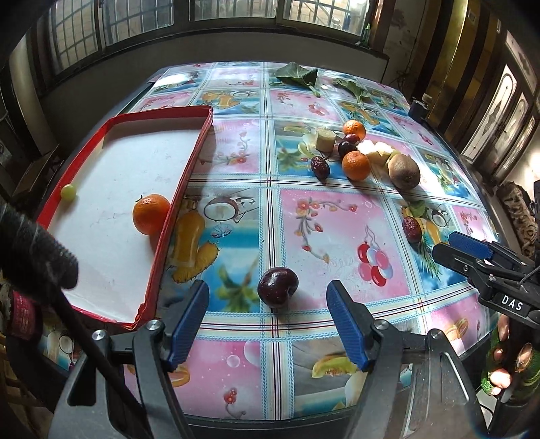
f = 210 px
Operator: Set the gripper width for the dark cherry: how wide is it?
A: 2.5 cm B: 0.8 cm C: 1.4 cm
Robot: A
Operator: Which of these is closer to the viewer: the tangerine or the red-rimmed tray?
A: the tangerine B: the red-rimmed tray
Robot: A
